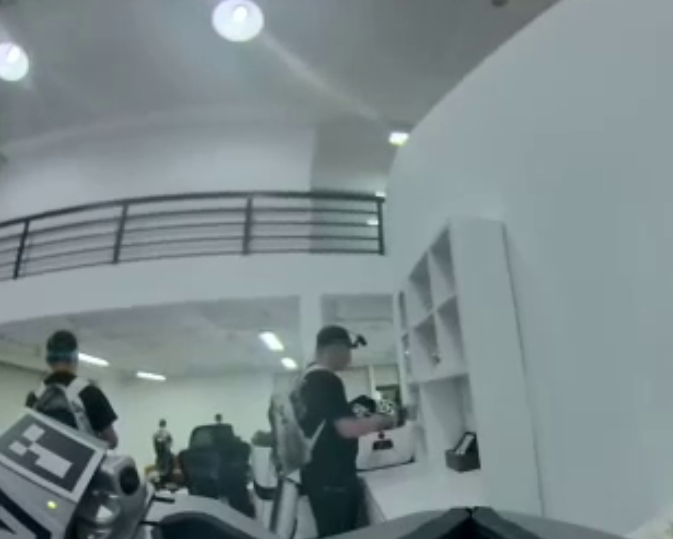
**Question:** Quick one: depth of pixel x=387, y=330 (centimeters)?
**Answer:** I'd say 361.5 cm.

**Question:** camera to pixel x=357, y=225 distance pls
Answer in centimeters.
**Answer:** About 388.9 cm.

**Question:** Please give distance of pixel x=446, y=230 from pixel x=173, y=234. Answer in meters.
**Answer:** I'd say 3.419 m.

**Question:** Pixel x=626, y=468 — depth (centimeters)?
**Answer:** 52.0 cm from the camera.

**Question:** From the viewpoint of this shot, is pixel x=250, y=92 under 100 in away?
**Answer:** No

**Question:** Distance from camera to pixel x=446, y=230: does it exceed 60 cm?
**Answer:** Yes

